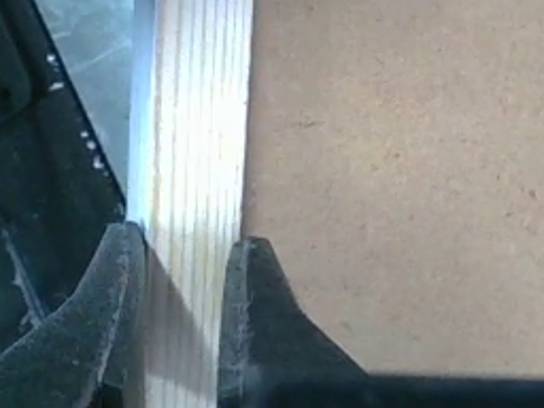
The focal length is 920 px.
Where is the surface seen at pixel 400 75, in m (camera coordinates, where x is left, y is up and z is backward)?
(-0.049, 0.049, -0.350)

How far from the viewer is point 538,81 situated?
0.332 metres

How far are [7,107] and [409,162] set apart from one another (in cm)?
18.4

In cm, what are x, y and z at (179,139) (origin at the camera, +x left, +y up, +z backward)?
(1.4, 1.0, -14.0)

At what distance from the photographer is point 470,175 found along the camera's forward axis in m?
0.349

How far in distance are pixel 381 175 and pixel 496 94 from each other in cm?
5.4

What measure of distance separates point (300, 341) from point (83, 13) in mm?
331

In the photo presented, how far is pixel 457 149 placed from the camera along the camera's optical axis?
34.9 centimetres

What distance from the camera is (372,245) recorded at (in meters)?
0.368

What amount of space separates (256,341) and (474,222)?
0.268 metres

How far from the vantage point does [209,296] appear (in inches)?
5.62

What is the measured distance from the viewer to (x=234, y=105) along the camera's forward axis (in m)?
0.142

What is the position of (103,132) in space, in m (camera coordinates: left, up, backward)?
(0.075, 0.032, -0.407)

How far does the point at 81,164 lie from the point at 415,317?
0.161 meters

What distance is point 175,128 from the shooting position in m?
0.140

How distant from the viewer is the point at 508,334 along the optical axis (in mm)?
355

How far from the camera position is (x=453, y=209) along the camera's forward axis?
35.4 centimetres
